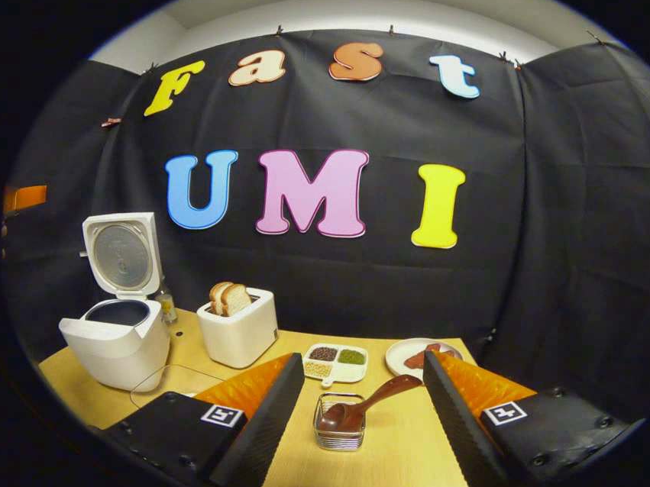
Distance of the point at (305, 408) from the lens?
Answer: Around 38.4 cm.
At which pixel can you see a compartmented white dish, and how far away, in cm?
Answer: (336, 363), 53.9 cm
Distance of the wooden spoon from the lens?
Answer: The camera is 27.8 cm from the wooden spoon.
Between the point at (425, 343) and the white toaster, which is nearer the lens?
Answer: Pretty sure it's the white toaster.
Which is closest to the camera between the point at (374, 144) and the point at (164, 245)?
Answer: The point at (374, 144), I think.
